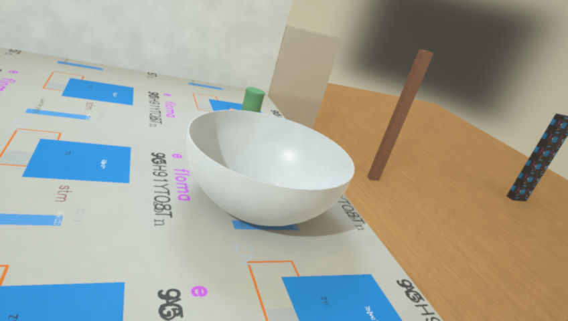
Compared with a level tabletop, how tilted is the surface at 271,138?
70 deg
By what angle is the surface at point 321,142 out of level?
85 deg
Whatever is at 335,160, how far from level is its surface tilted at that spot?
80 deg
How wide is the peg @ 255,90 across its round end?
3.3 cm
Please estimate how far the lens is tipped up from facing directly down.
65 deg
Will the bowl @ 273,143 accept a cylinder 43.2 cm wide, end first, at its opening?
no
